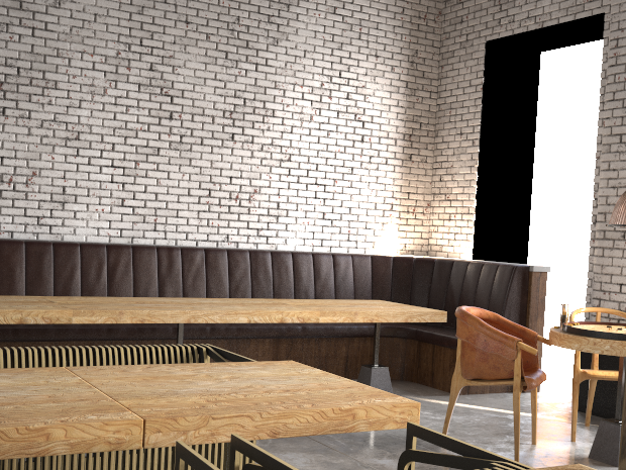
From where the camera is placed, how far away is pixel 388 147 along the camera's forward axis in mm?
9453

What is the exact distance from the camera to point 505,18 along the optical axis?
8.80 meters

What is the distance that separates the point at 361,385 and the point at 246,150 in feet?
18.1

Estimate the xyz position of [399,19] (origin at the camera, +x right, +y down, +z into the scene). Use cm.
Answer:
(91, -226, 948)

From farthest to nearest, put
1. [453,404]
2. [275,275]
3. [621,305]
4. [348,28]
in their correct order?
[348,28] > [275,275] > [621,305] > [453,404]

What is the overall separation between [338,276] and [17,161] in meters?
3.06

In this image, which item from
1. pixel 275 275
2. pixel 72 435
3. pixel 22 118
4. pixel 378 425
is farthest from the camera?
pixel 275 275

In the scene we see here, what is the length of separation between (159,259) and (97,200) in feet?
2.61

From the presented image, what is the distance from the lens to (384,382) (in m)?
7.32

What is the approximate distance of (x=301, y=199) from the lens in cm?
898

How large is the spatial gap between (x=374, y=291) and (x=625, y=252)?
105 inches

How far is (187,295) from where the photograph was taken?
7863 mm

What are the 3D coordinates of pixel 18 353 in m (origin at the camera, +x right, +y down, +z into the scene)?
(-1.37, 0.55, 4.21)

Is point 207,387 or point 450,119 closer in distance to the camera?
point 207,387

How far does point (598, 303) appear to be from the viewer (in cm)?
708

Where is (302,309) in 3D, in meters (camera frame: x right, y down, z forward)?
(-0.08, 0.55, 6.62)

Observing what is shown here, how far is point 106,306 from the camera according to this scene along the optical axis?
607 centimetres

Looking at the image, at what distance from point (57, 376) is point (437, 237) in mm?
6706

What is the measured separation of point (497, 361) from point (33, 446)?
11.6 feet

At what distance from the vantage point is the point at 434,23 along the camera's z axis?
9.68 metres

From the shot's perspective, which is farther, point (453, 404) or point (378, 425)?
point (453, 404)

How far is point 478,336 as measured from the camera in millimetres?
5491

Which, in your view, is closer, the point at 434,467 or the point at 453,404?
the point at 434,467
